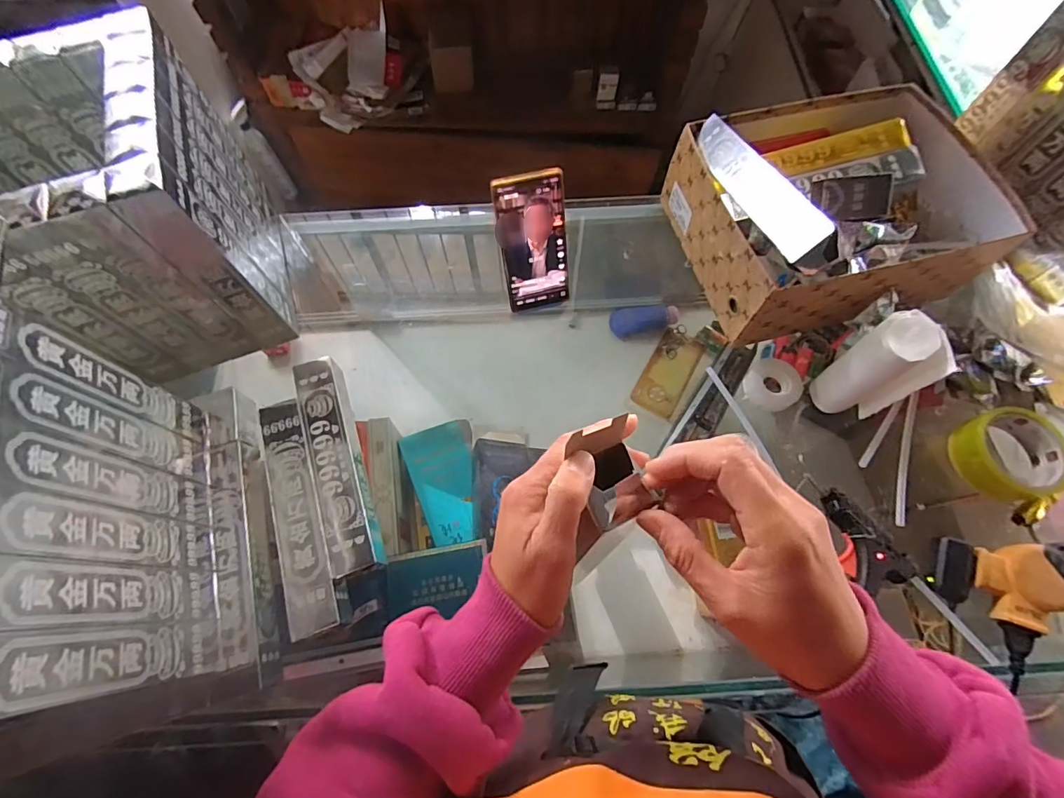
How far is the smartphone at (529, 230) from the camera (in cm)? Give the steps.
Edge pixels: (526, 173), (541, 307)
Actual size across the view ≈ 14.9 cm
Size in the image = √((541 - 526)² + (307 - 173)²) = 135 px
Focal length ≈ 470 px
Depth = focal length × actual size / size in the image = 470 × 14.9 / 135 = 51.9 cm
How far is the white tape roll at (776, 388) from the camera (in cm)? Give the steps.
Edge pixels: (741, 385), (803, 385)
Actual size across the view ≈ 7.0 cm
Size in the image = 803 - 741 = 62 px
Depth = focal length × actual size / size in the image = 470 × 7.0 / 62 = 53.1 cm
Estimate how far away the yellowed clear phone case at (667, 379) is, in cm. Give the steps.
Edge pixels: (689, 335), (648, 411)
Actual size across the view ≈ 14.8 cm
Size in the image = √((689 - 648)² + (411 - 335)²) = 86 px
Depth = focal length × actual size / size in the image = 470 × 14.8 / 86 = 80.9 cm
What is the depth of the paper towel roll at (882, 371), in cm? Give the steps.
Edge pixels: (811, 400), (944, 331)
Actual size across the view ≈ 15.0 cm
Size in the image = √((944 - 811)² + (400 - 331)²) = 150 px
Depth = focal length × actual size / size in the image = 470 × 15.0 / 150 = 47.0 cm
